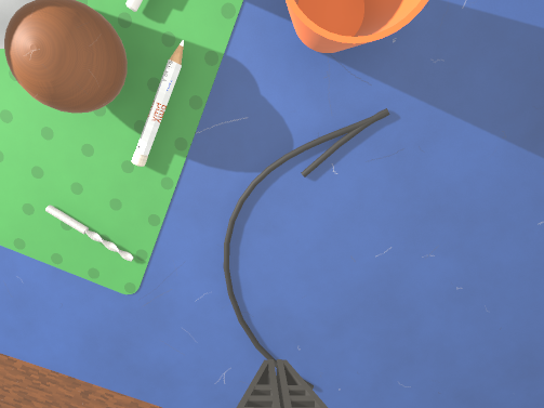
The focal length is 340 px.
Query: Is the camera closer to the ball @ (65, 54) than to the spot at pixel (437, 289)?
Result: yes
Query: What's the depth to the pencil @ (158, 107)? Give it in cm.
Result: About 25.0 centimetres from the camera.
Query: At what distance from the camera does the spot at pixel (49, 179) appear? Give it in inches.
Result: The spot at pixel (49, 179) sits about 10.8 inches away.
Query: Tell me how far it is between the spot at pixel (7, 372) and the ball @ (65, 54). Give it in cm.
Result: Straight line: 146.8 centimetres.
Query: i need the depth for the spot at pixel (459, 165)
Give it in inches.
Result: Somewhere near 10.6 inches.
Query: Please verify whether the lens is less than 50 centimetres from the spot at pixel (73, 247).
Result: yes
